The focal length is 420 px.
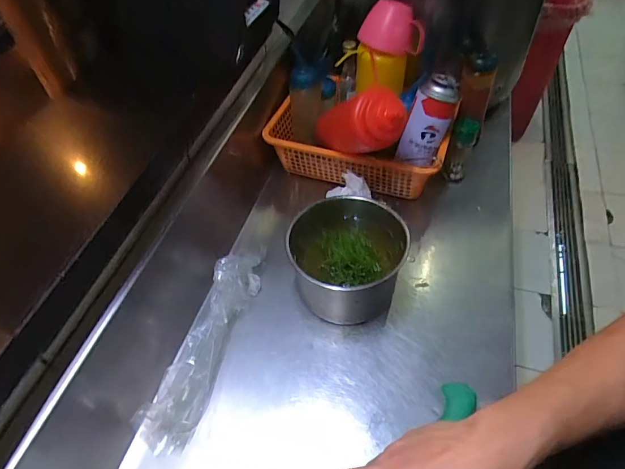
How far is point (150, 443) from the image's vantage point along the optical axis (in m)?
0.48

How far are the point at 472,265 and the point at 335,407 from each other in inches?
12.98

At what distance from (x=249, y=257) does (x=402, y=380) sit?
10.42 inches

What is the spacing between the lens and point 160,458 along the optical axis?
1.599 feet

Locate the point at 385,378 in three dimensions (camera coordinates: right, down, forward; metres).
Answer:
(0.090, 0.178, 0.525)

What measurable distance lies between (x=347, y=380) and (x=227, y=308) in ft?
0.60

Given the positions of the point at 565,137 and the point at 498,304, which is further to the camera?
the point at 565,137

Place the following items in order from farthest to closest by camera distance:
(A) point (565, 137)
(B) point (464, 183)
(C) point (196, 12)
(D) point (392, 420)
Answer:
(A) point (565, 137) > (B) point (464, 183) > (C) point (196, 12) > (D) point (392, 420)

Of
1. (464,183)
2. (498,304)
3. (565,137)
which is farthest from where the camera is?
(565,137)

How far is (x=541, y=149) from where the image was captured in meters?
1.80

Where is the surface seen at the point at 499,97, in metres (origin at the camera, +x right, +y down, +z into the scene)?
(0.352, -0.260, 0.802)

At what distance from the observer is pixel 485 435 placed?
1.051ft

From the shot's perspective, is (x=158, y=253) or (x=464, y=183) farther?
(x=464, y=183)

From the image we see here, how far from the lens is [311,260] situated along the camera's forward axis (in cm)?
59.7

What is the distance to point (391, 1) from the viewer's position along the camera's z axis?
0.59 metres

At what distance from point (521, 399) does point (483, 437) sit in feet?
0.16

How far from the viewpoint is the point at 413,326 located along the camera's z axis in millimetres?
576

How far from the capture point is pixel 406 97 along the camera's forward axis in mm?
674

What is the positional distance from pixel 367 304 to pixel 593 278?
1.37 meters

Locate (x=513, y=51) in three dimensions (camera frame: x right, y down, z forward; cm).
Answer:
(35.3, -32.1, 74.5)

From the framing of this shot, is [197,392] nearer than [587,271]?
Yes

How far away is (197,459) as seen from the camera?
1.651ft

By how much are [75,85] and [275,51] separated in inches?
14.44
